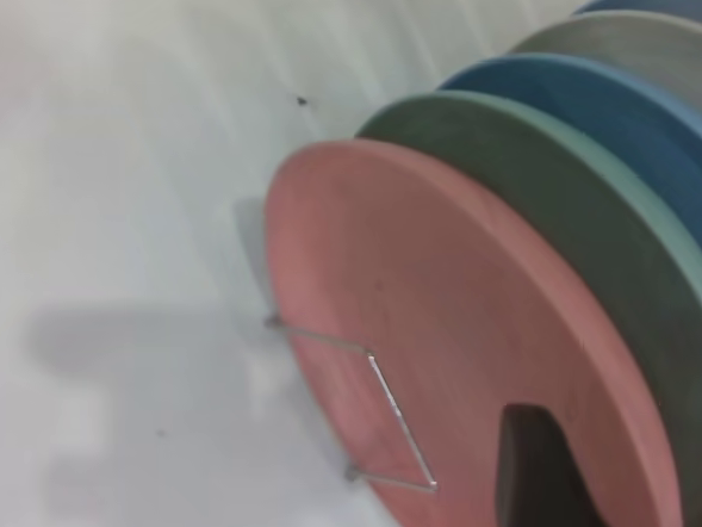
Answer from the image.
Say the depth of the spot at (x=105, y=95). About 33.2 cm.
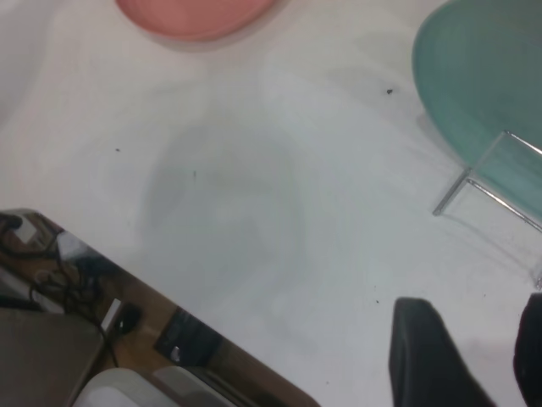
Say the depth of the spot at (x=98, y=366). About 138.3 cm.
